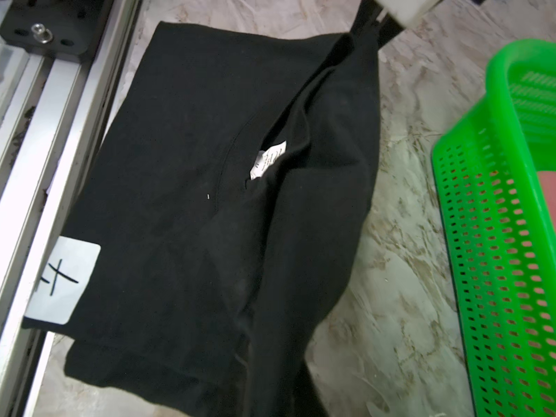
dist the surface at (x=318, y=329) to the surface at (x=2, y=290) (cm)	23.5
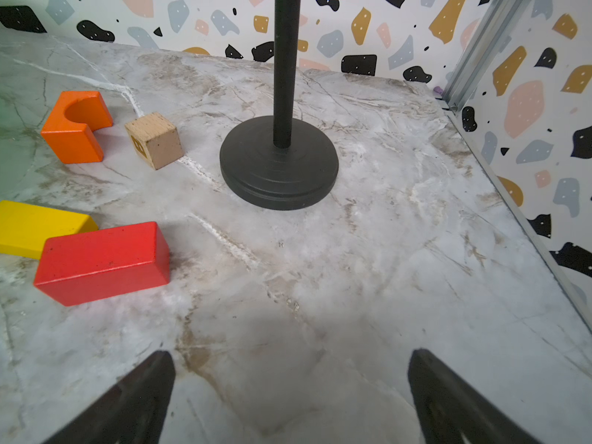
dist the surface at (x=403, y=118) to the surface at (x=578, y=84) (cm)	17.2
